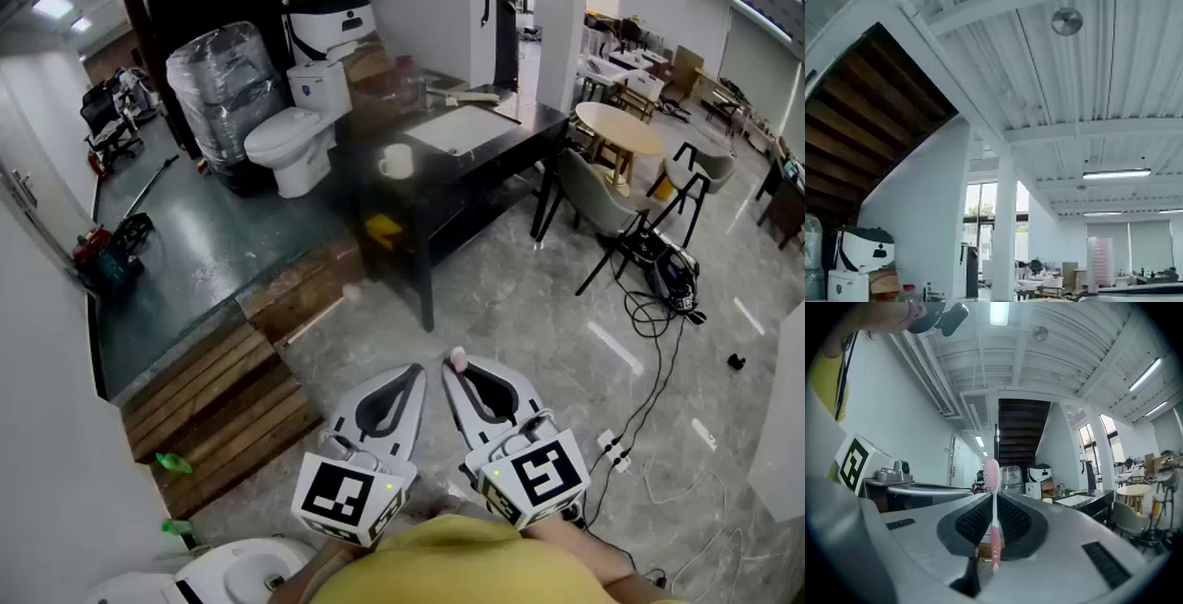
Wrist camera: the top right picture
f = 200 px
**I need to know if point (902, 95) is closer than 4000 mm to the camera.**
Yes.

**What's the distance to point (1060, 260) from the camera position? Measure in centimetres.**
Roughly 463.5 cm.

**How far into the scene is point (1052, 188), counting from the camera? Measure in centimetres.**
The camera is 431.2 cm from point (1052, 188).

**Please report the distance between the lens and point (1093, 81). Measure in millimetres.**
About 2021 mm.

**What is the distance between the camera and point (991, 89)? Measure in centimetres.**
It's roughly 238.8 cm from the lens.

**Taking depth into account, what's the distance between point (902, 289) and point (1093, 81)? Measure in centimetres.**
Close to 294.9 cm.

